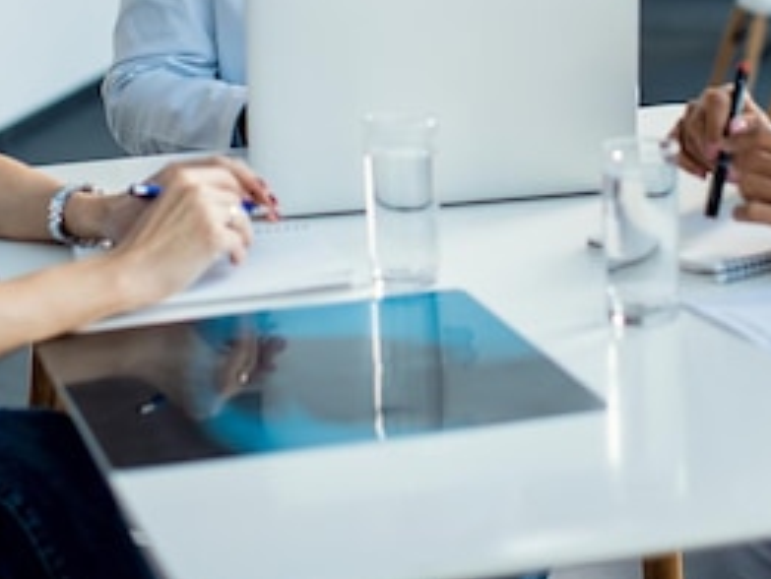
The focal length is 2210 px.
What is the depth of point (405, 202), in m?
2.070
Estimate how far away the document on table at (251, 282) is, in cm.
208.6
